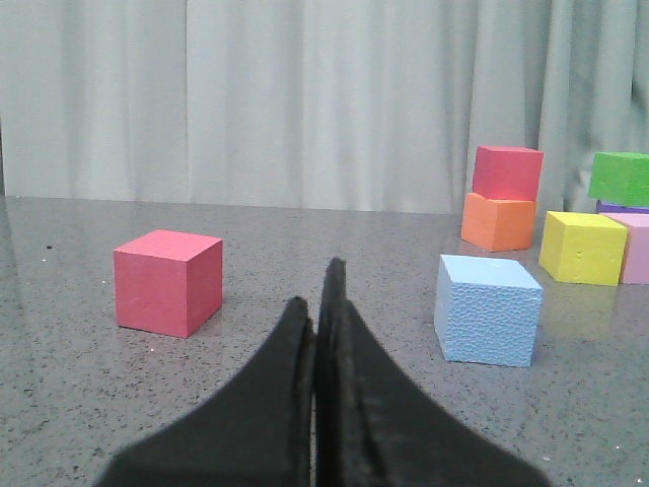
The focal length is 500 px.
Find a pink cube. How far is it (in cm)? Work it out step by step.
Location: (167, 271)
Opposite edges: (116, 283), (221, 283)
Apparent span = 221 - 116 = 105 px
True span ≈ 8.0 cm
Distance = focal length * true span / apparent span = 500 * 8.0 / 105 = 38.1 cm
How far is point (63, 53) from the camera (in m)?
0.746
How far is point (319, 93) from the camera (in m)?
0.753
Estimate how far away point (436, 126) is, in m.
0.766
